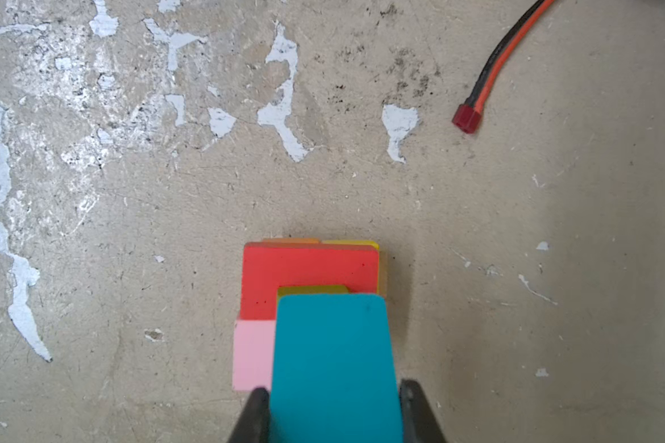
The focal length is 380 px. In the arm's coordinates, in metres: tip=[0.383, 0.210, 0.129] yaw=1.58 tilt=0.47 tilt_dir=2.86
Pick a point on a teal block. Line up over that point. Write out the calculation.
Teal block: pixel (333, 397)
Spot straight below the gripper: (321, 411)
Gap right in the picture ≈ 0.002 m
Gap up in the picture ≈ 0.008 m
Picture right, in the arm's axes = (cos(yaw), sin(yaw)) = (cos(1.58), sin(1.58)) = (-0.009, 1.000)
Picture up, in the arm's axes = (-sin(yaw), cos(yaw)) = (-1.000, -0.009)
Move = gap right × picture right + gap up × picture up = 0.002 × (-0.009, 1.000) + 0.008 × (-1.000, -0.009) = (-0.008, 0.002) m
New position = tip + move = (0.383, 0.210) + (-0.008, 0.002) = (0.375, 0.212) m
Distance to move = √((-0.008)² + 0.002²) = 0.008 m
Lined up before the move (within 0.02 m)? 0.008 < 0.02, so yes
